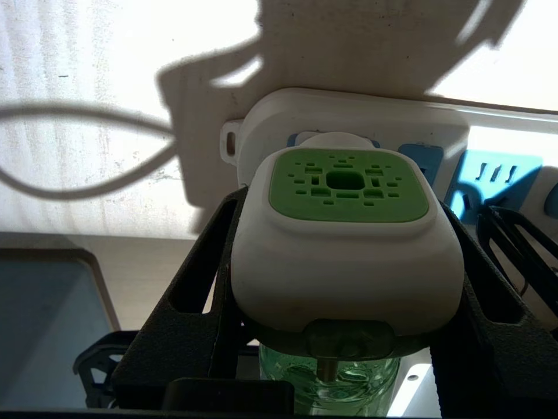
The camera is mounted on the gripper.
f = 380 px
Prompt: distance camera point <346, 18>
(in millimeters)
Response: roughly 137 millimeters

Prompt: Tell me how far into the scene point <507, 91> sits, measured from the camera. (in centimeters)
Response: roughly 14.9 centimeters

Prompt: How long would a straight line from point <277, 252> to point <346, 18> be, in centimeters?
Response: roughly 10.3 centimeters

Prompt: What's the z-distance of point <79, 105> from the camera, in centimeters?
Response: roughly 16.2 centimeters

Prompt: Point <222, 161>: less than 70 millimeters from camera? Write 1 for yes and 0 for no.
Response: 0

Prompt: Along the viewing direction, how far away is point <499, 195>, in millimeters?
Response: roughly 148 millimeters

